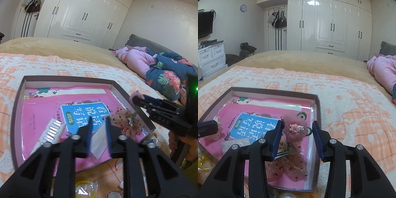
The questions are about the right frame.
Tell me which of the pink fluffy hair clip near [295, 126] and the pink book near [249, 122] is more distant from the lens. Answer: the pink book
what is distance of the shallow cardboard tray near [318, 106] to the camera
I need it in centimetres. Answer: 21.9 centimetres
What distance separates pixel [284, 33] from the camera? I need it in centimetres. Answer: 246.9 centimetres
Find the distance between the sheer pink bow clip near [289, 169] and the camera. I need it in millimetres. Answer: 110 millimetres
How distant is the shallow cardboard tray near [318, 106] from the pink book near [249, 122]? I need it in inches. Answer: 6.8 inches
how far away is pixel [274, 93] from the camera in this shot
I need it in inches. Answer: 10.6 inches
